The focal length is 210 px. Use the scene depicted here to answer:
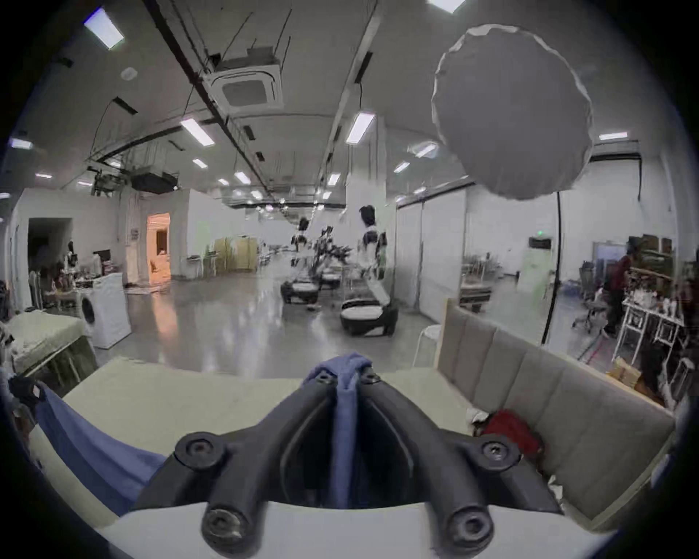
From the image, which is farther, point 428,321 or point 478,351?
point 428,321

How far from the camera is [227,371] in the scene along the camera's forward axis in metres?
1.646

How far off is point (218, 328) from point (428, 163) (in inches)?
327.15

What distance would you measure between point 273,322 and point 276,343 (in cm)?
69.7

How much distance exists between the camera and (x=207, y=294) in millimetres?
4153

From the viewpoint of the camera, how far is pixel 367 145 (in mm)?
5237

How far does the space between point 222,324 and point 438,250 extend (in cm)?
330.1

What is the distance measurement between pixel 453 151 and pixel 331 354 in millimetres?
2032

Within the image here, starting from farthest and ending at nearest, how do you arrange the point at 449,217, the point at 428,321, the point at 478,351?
the point at 428,321, the point at 449,217, the point at 478,351

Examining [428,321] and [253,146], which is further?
[253,146]

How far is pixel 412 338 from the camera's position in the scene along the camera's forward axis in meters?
2.349

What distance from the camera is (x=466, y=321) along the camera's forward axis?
2.592 feet

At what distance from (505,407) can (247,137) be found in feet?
27.972

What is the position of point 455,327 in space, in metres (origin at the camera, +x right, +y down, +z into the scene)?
(0.493, 0.221, 0.861)

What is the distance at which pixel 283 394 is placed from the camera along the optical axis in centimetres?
77.8

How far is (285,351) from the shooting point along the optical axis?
2.129m

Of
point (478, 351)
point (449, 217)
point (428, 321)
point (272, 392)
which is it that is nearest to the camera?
point (478, 351)

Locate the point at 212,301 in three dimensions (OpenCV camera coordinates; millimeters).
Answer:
(-2863, 451, 3700)

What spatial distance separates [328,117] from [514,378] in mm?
6849

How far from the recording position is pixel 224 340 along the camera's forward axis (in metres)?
2.231

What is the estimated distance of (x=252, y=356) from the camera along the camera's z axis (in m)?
1.972

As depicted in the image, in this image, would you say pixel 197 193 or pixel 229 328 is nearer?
pixel 229 328

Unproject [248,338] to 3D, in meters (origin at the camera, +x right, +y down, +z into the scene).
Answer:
(-1.278, 0.741, 2.362)
